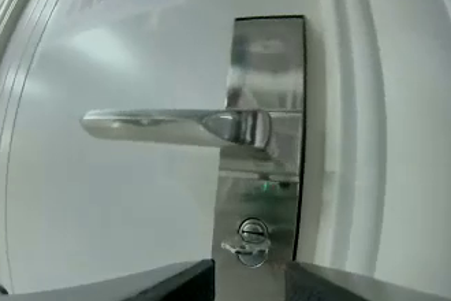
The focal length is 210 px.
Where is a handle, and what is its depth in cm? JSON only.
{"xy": [185, 127], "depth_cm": 11.0}
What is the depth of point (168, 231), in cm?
17.7
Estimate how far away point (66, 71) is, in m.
0.23
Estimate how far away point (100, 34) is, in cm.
22.7
